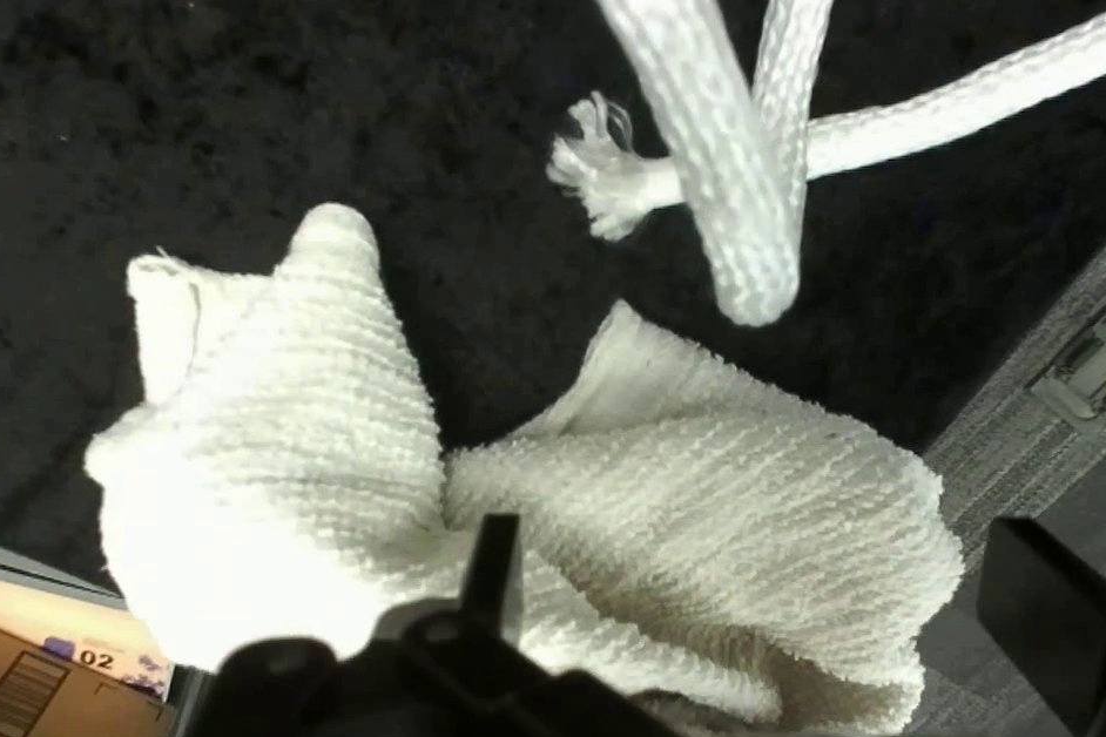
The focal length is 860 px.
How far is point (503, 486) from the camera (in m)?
0.218
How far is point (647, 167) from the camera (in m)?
0.205
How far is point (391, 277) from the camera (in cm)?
22.2
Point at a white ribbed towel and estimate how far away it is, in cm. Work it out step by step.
Location: (743, 559)
Endpoints: (121, 419), (939, 517)
Size in the image = sqrt((939 - 121)^2 + (517 - 419)^2) = 824 px
Physical size ≈ 19.3 cm
Distance = focal length * physical size / size in the image = 860 * 19.3 / 824 = 20.1 cm
